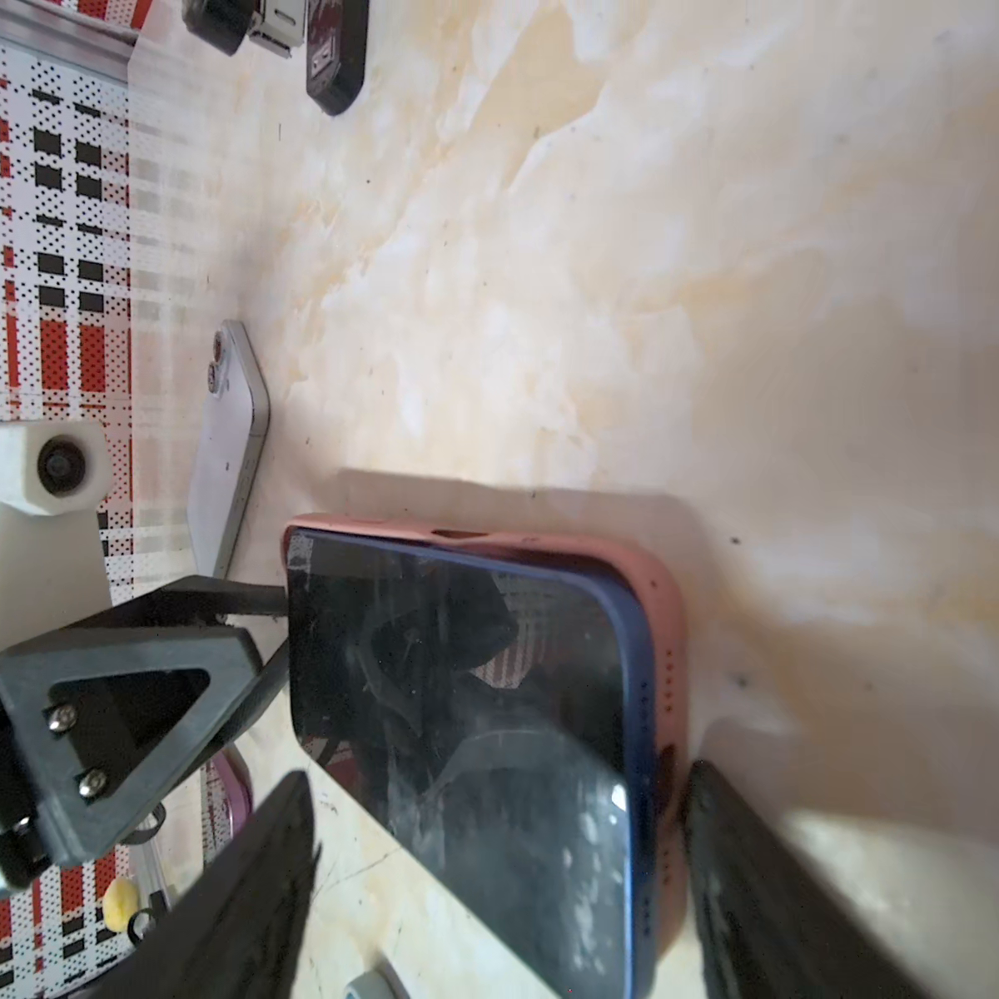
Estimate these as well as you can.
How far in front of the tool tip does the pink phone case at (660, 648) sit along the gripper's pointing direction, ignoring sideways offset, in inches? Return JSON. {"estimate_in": 0.3}
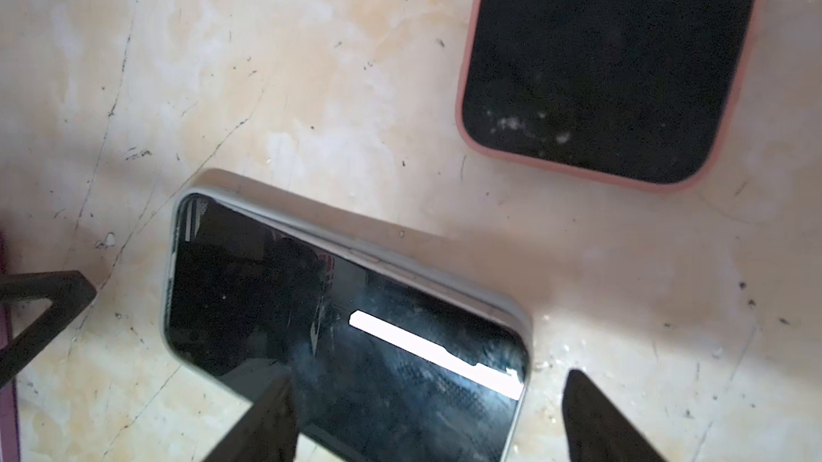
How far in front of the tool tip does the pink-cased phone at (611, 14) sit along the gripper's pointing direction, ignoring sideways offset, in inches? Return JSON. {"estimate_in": 2.0}
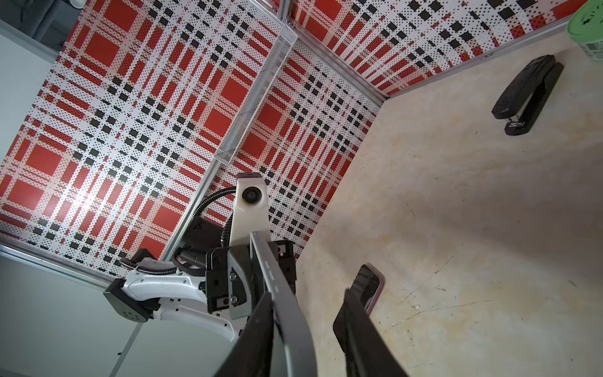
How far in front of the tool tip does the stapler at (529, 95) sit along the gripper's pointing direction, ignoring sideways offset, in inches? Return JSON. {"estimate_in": 9.7}
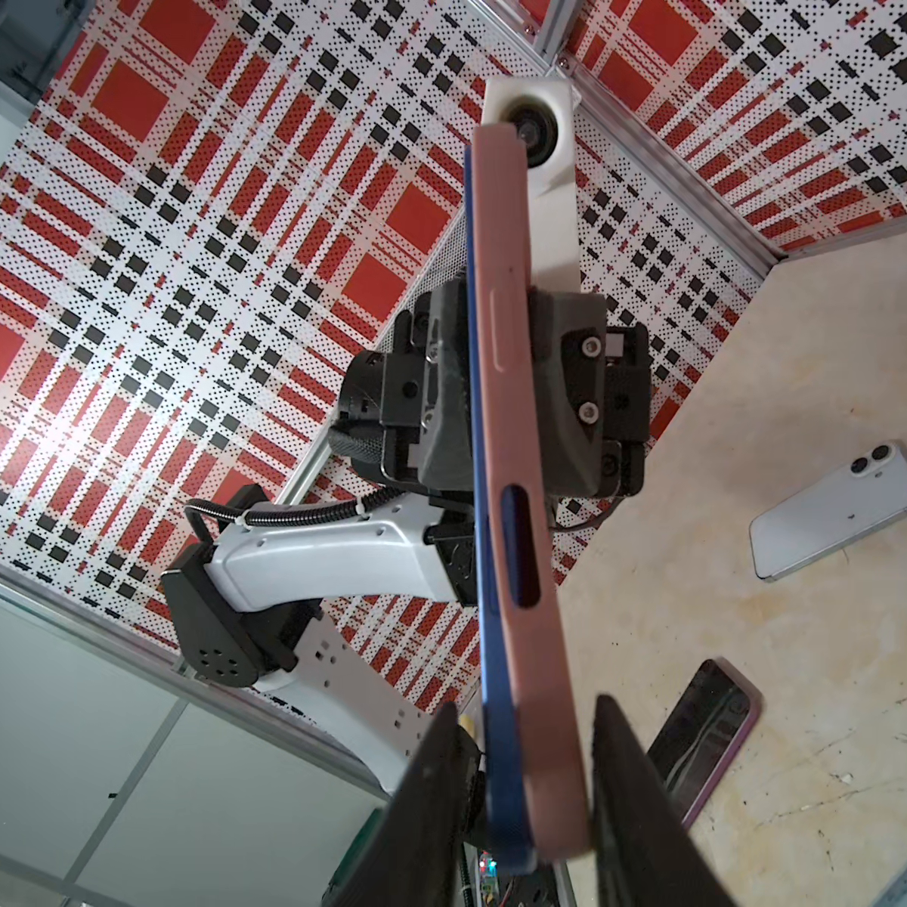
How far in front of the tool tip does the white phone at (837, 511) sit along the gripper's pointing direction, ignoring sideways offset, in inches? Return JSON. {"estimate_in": 11.7}
